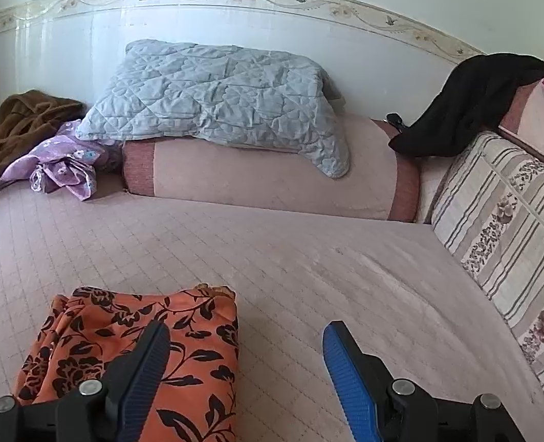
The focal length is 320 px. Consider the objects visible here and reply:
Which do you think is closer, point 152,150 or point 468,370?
point 468,370

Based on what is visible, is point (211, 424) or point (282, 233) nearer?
point (211, 424)

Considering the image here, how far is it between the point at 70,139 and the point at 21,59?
1.864 ft

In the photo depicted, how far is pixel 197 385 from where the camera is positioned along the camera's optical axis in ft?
0.882

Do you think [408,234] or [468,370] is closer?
[468,370]

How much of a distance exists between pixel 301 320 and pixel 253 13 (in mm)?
856

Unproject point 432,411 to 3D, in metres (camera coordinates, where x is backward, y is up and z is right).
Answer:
(-0.063, -0.048, 0.044)

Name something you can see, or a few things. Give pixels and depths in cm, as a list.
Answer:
- pink quilted bed (289, 270): 54.7 cm
- grey quilted pillow (222, 101): 64.0 cm
- pink bolster (269, 176): 73.6 cm

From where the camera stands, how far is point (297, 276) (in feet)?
1.756

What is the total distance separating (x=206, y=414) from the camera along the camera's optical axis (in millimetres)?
240

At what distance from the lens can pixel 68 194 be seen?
2.032 ft

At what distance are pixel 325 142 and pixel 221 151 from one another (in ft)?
0.785

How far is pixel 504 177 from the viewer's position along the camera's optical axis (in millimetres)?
563

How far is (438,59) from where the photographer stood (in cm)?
88.3

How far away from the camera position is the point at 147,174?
0.716m

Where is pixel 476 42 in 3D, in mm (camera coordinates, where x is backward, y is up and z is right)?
(-845, 670, 778)

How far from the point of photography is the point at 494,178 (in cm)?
59.3

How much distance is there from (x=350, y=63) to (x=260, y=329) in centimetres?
85.1
